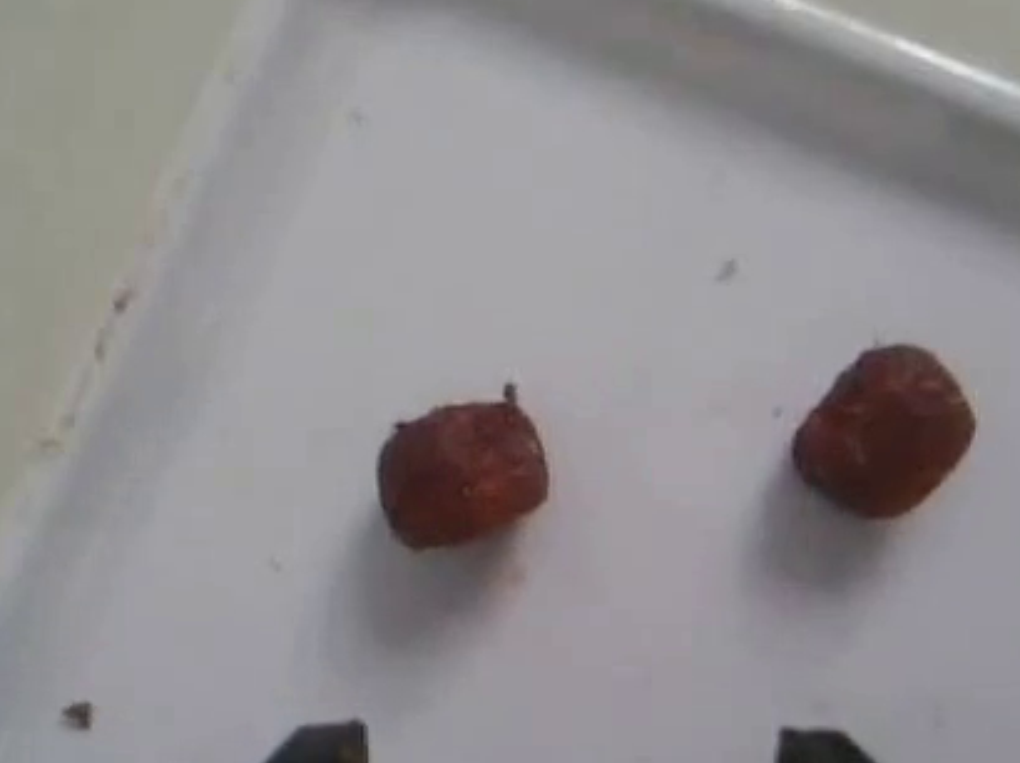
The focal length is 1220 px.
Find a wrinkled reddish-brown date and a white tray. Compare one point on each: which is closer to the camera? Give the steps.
Wrinkled reddish-brown date: pixel (889, 428), depth ≈ 17.4 cm
White tray: pixel (476, 172), depth ≈ 20.2 cm
Depths: 17.4 < 20.2
Closer to the camera: wrinkled reddish-brown date
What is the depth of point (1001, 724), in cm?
18.8
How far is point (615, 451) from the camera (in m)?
0.196
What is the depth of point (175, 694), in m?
0.200
